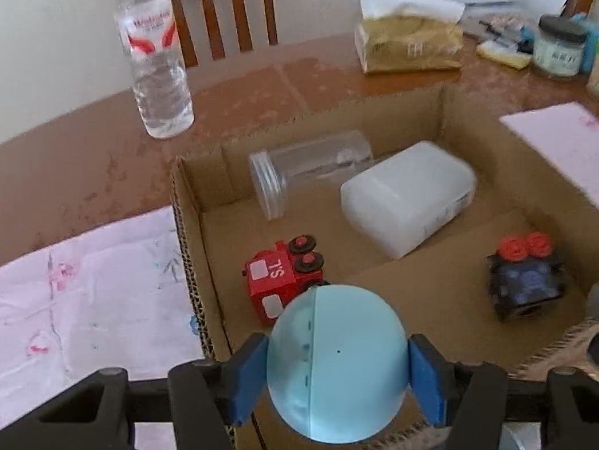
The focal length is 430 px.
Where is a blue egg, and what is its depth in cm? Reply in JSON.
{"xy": [337, 364], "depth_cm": 13.1}
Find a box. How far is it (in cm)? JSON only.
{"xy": [207, 310], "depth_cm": 22.8}
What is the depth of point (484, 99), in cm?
47.5
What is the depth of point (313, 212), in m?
0.341
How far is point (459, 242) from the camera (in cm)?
30.6
